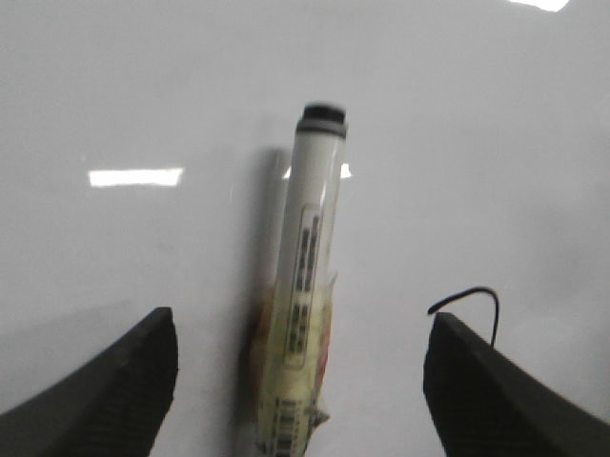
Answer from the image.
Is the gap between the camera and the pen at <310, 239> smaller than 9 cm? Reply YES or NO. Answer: NO
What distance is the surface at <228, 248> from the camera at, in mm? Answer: Approximately 143 mm
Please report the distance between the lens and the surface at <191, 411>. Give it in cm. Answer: Approximately 14.0 cm
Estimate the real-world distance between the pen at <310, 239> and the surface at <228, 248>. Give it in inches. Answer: Approximately 1.2 in
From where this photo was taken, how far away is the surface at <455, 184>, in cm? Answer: Approximately 20.0 cm
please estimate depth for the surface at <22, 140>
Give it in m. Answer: Approximately 0.112 m
